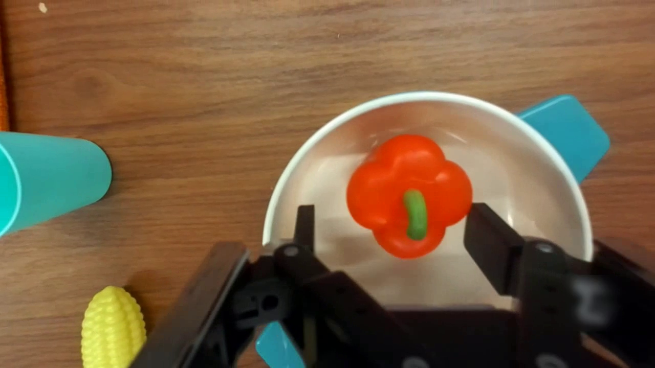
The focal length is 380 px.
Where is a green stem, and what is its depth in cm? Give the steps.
Pixel: (416, 214)
Opposite edges: (413, 189), (418, 240)
Size in pixels = √((418 − 413)² + (240 − 189)²) = 51 px
Physical size ≈ 2.1 cm
Distance = focal length × physical size ÷ size in pixels = 380 × 2.1 ÷ 51 = 15.6 cm
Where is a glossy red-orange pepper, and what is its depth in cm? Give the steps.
Pixel: (384, 191)
Opposite edges: (368, 156), (445, 231)
Size in pixels = √((445 − 368)² + (231 − 156)²) = 107 px
Physical size ≈ 4.8 cm
Distance = focal length × physical size ÷ size in pixels = 380 × 4.8 ÷ 107 = 17.0 cm
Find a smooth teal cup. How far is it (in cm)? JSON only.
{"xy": [59, 176], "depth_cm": 18.1}
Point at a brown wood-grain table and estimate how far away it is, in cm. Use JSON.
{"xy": [179, 67], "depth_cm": 21.8}
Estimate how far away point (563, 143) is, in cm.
15.0
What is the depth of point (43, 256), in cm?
24.2
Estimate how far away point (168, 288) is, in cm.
23.8
